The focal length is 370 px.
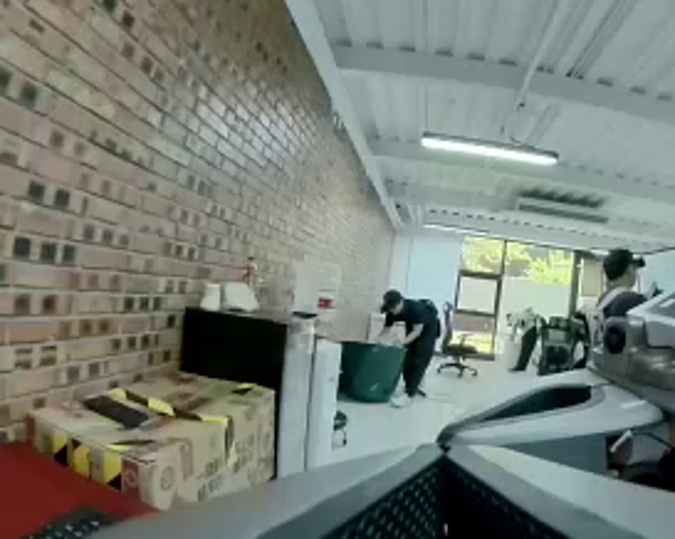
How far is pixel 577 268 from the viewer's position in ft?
14.043

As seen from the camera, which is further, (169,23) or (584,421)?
(169,23)

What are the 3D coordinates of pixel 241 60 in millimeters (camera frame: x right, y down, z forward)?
(-431, -853, 1474)

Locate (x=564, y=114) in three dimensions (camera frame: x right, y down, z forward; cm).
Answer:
(200.7, -145.4, 282.9)

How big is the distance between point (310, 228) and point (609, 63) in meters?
2.501

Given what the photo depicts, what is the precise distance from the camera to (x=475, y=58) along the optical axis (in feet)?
8.062

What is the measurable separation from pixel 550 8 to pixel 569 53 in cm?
48.3

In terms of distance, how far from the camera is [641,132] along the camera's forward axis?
8.696 feet

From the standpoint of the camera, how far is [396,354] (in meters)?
3.708

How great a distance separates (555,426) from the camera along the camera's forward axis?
0.446ft

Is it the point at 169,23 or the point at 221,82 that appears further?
the point at 221,82

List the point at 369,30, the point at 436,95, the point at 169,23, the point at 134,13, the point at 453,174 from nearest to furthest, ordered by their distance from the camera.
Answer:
1. the point at 134,13
2. the point at 169,23
3. the point at 369,30
4. the point at 436,95
5. the point at 453,174

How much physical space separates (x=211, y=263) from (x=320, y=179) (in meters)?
1.390

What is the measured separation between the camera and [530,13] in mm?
1830

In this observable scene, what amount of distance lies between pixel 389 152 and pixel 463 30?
2.174 m

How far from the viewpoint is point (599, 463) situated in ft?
0.429

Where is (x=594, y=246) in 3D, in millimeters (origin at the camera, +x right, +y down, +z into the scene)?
(3430, -326, 4239)

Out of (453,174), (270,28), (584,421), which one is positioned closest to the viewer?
(584,421)

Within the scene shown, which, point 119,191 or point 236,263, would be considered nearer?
point 119,191

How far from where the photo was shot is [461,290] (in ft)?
15.708

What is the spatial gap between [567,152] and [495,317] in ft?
7.658

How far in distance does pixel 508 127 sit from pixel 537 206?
5.090 feet

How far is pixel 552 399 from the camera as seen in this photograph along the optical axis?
0.179 metres
